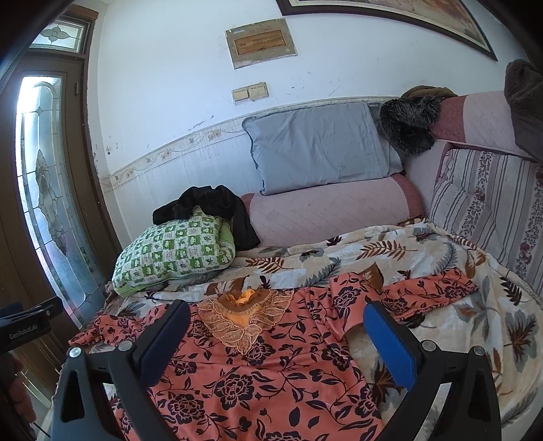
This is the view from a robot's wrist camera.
From the lens, the green checked pillow at (173,251) is about 64 centimeters away.
The spot at (146,227) sits 113 centimeters from the camera.
The black garment at (210,204) appears at a camera distance of 78 centimeters.
In camera coordinates, the spot at (388,129) has a depth of 77 centimeters.
Relative to the camera, the spot at (326,389) sits at a depth of 25 centimeters.
The camera is separated from the spot at (428,245) by 54 centimeters.
